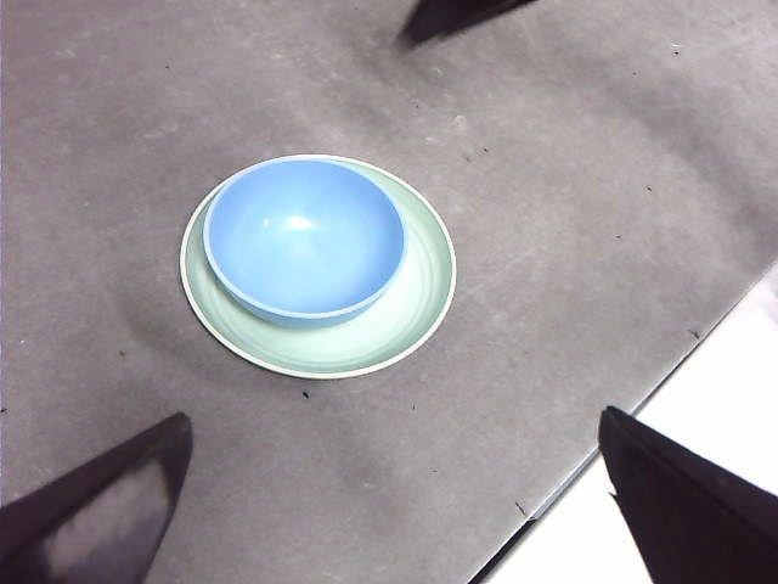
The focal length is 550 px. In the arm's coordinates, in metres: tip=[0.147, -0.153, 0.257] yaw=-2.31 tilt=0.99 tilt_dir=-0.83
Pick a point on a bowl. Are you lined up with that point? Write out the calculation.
Bowl: pixel (303, 236)
Where the gripper would land if lowered straight down: below the image
Gap right in the image ≈ -0.046 m
Gap up in the image ≈ 0.242 m
Image right, in the arm's axes = (cos(yaw), sin(yaw)) = (cos(-2.31), sin(-2.31)) = (-0.674, -0.739)
Image up, in the arm's axes = (-sin(yaw), cos(yaw)) = (0.739, -0.674)
Move = gap right * image right + gap up * image up = -0.046 * (-0.674, -0.739) + 0.242 * (0.739, -0.674) = (0.210, -0.129) m
Target = tip + move = (0.147, -0.153) + (0.210, -0.129) = (0.357, -0.282) m
Length of the move = sqrt(0.210^2 + (-0.129)^2) = 0.246 m
Lined up (within 0.02 m)? 0.246 >= 0.02, so no
